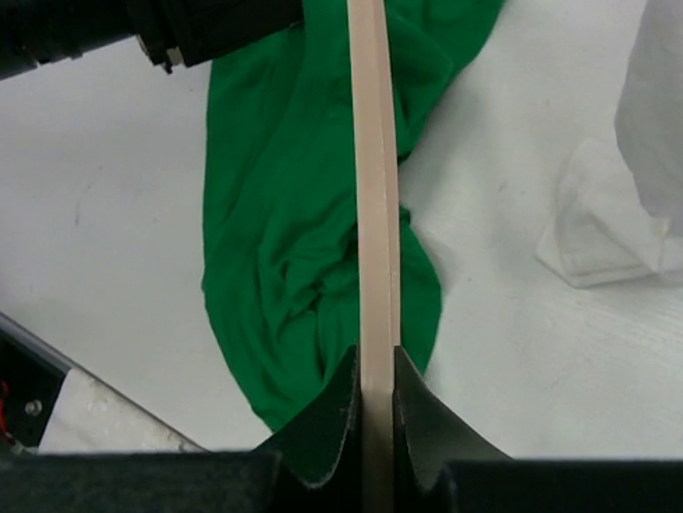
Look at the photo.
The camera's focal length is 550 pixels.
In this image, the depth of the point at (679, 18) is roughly 12.5 centimetres.
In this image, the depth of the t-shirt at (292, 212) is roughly 36.7 centimetres.
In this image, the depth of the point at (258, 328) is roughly 39.7 centimetres.
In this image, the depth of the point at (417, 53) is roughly 35.9 centimetres.
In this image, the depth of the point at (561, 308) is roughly 34.0 centimetres.
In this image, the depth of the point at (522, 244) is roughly 35.9 centimetres.
